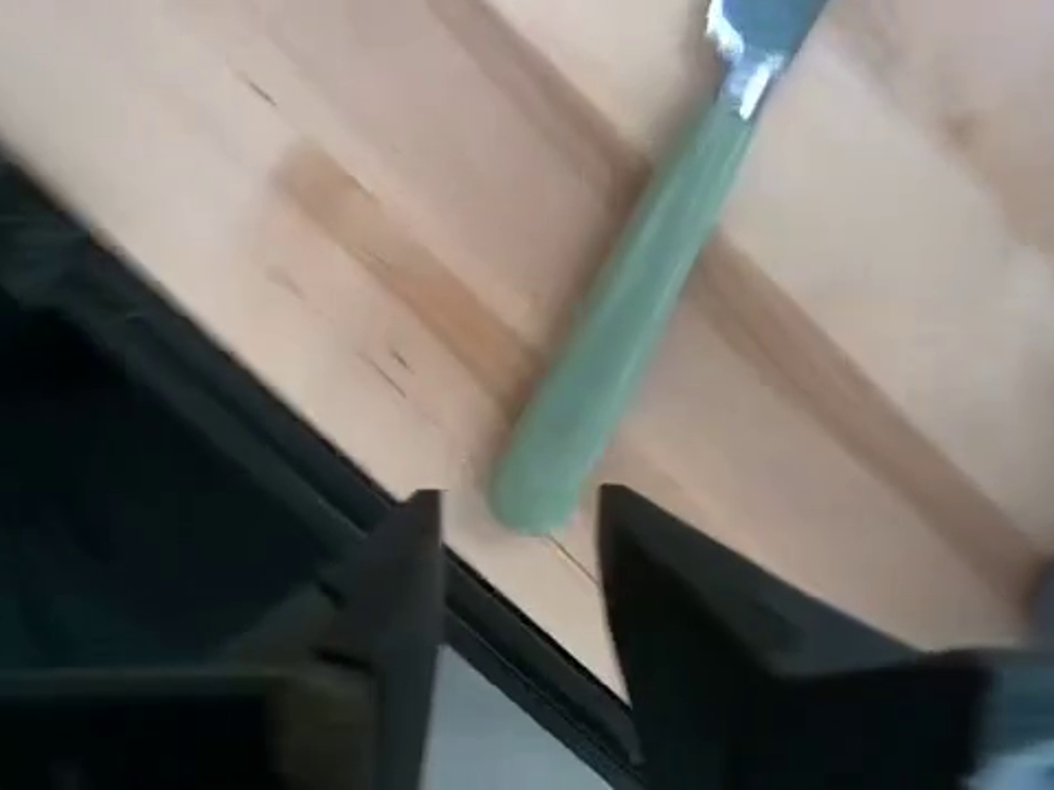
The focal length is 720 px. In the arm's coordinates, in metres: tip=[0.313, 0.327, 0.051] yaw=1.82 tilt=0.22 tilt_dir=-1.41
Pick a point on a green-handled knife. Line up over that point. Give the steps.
Green-handled knife: at (631, 297)
Going straight down, the gripper lands at: (554, 403)
Error right in the image ≈ 0.014 m
Error up in the image ≈ 0.024 m
Image right, in the arm's axes = (cos(yaw), sin(yaw)) = (cos(1.82), sin(1.82)) = (-0.247, 0.969)
Image up, in the arm's axes = (-sin(yaw), cos(yaw)) = (-0.969, -0.247)
Move = error right × image right + error up × image up = 0.014 × (-0.247, 0.969) + 0.024 × (-0.969, -0.247) = (-0.027, 0.008) m
Target = tip + move = (0.313, 0.327) + (-0.027, 0.008) = (0.286, 0.335) m
Length of the move = √((-0.027)² + 0.008²) = 0.028 m
Lined up before moving (within 0.02 m)? 0.028 ≥ 0.02, so no
